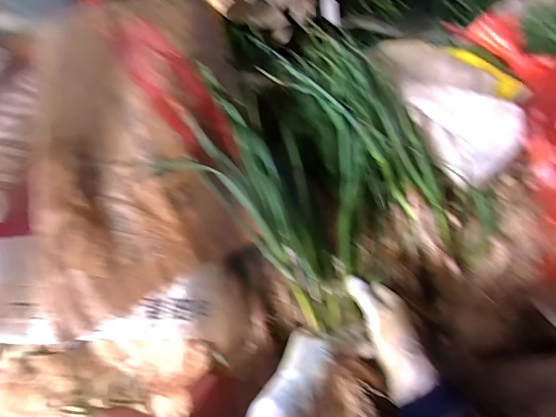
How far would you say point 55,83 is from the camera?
52.7 centimetres

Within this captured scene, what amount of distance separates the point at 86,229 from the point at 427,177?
491mm

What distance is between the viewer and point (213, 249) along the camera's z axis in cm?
45.3

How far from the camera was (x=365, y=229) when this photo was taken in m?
0.539

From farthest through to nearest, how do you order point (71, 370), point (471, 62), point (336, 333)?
point (471, 62), point (71, 370), point (336, 333)

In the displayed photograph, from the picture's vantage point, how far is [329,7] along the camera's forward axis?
3.150 ft

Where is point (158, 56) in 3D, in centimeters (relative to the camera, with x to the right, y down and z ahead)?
(-19.5, -24.9, 56.9)

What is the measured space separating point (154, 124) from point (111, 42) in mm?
185

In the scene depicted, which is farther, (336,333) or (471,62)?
(471,62)

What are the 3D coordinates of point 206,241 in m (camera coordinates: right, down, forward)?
(-0.093, 0.043, 0.453)

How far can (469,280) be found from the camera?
0.543 metres

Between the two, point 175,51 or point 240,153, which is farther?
point 175,51

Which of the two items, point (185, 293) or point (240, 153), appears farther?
point (240, 153)

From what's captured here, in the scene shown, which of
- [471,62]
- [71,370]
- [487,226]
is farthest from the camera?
[471,62]

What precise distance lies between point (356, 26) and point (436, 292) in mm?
836

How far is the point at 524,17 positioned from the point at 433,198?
59.0 cm

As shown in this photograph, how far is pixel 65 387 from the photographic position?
454mm

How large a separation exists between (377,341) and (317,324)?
0.073 m

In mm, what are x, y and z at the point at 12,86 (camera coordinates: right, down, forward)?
(-391, -180, 521)

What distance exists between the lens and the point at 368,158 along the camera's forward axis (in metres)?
0.548

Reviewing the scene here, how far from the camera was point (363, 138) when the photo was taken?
556 millimetres

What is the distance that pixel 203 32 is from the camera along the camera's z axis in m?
0.614

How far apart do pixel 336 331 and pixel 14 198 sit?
1.400 feet
